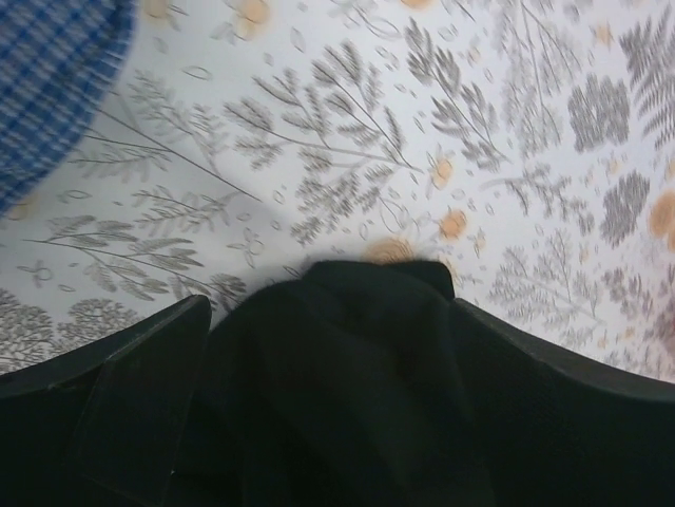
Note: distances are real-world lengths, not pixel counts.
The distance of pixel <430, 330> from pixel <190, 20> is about 18.9 centimeters.
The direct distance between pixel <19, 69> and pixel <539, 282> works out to 33.8 centimeters.
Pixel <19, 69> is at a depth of 13.6 centimeters.
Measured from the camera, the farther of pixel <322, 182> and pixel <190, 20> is pixel <322, 182>.
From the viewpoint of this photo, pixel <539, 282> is 32.4 centimeters away.
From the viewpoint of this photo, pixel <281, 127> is 20.8 centimeters away.
